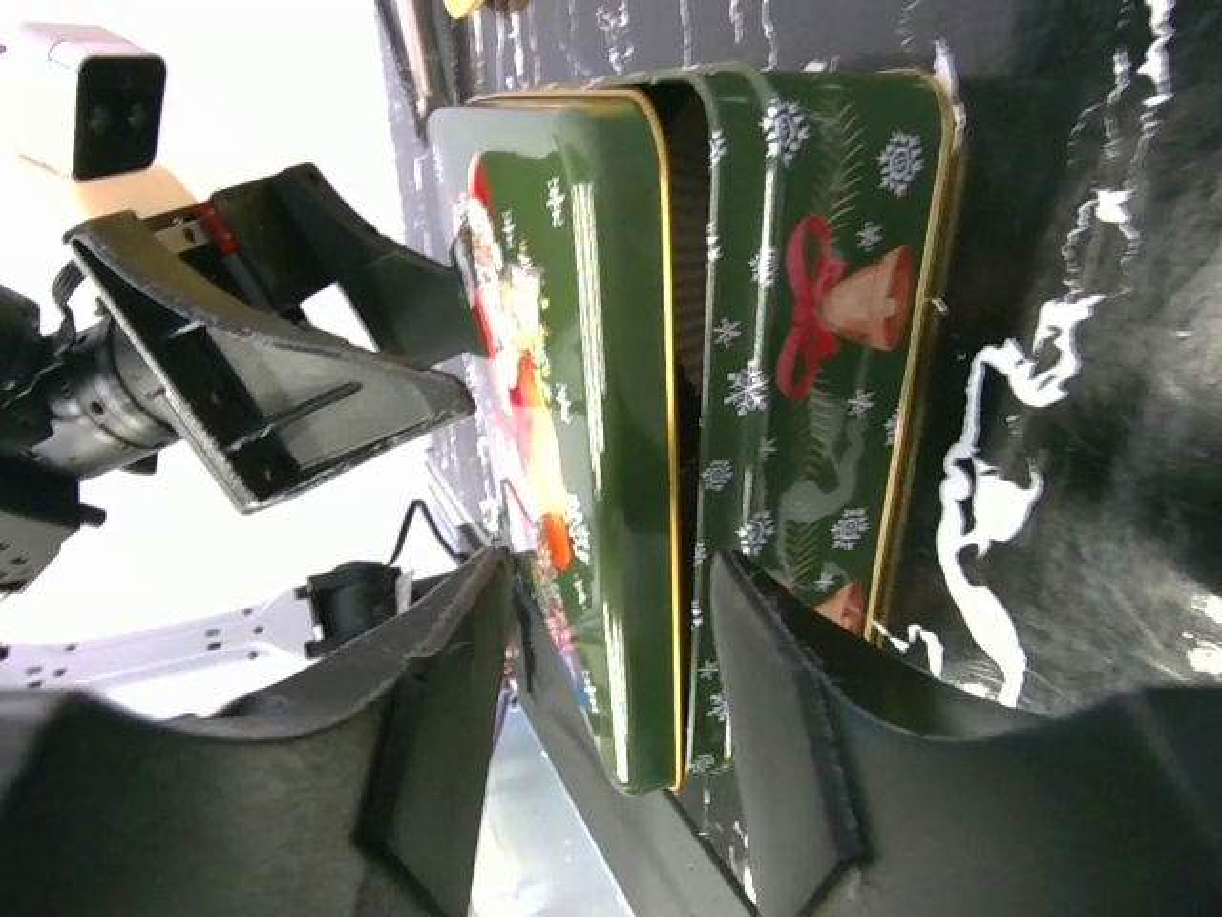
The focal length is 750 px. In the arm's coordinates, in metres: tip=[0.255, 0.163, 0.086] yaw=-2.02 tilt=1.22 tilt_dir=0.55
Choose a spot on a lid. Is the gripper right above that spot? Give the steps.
Lid: at (573, 383)
Where the gripper would land: (780, 529)
Gap right in the picture ≈ -0.017 m
Gap up in the picture ≈ 0.033 m
Picture right, in the arm's axes = (cos(yaw), sin(yaw)) = (cos(-2.02), sin(-2.02)) = (-0.434, -0.901)
Picture up, in the arm's axes = (-sin(yaw), cos(yaw)) = (0.901, -0.434)
Move = gap right * picture right + gap up * picture up = -0.017 * (-0.434, -0.901) + 0.033 * (0.901, -0.434) = (0.037, 0.001) m
Target = tip + move = (0.255, 0.163) + (0.037, 0.001) = (0.292, 0.164) m
Length of the move = sqrt(0.037^2 + 0.001^2) = 0.037 m
Lined up (within 0.02 m)? 0.037 >= 0.02, so no
